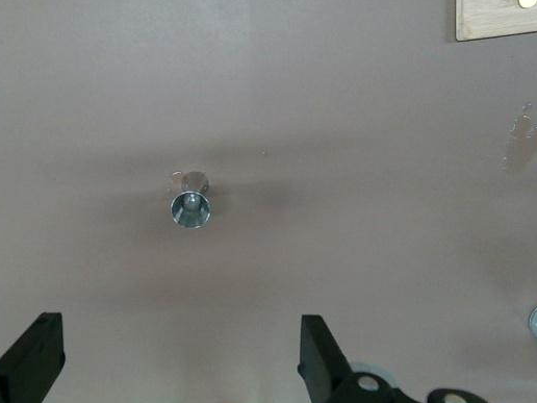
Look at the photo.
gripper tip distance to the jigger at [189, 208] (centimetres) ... 35
